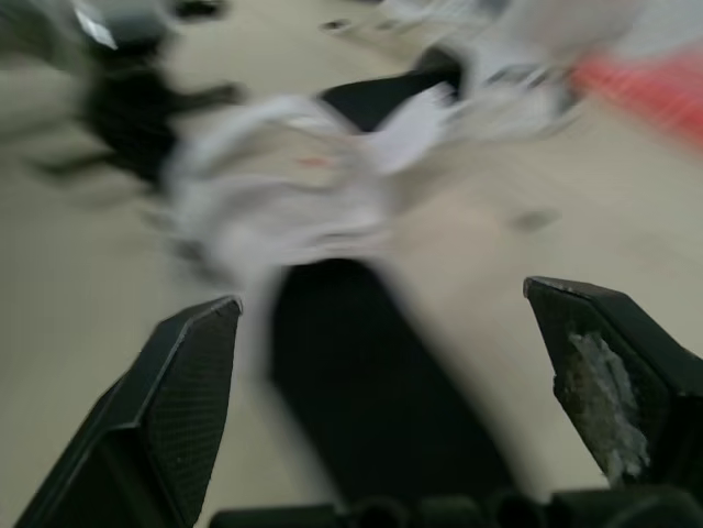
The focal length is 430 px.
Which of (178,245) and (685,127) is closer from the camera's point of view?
(178,245)

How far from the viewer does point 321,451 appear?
171 mm

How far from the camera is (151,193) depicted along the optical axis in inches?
10.58

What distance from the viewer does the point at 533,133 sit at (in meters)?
0.380

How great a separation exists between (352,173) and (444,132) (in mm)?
112

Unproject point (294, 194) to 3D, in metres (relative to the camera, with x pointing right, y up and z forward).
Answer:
(-0.033, 0.042, 0.242)

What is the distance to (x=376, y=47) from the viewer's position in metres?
0.471

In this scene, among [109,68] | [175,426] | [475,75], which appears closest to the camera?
[175,426]

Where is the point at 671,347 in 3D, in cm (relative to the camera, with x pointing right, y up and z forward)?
(4.8, -1.2, 6.4)

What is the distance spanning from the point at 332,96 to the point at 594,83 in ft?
0.973

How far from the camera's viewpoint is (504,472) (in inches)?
6.75

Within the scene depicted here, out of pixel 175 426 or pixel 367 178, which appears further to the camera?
pixel 367 178

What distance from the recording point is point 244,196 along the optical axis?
0.234 meters

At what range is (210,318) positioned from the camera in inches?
3.42

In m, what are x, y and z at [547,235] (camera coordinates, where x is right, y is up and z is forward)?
(0.134, 0.023, 0.295)

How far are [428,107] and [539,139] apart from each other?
0.133 metres

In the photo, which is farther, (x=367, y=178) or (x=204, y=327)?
(x=367, y=178)

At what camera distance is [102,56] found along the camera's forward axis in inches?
9.24

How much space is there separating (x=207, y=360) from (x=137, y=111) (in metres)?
0.228

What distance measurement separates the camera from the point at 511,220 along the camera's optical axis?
0.987 feet

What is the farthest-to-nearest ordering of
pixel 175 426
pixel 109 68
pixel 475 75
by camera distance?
1. pixel 475 75
2. pixel 109 68
3. pixel 175 426

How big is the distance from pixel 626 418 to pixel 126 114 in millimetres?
281
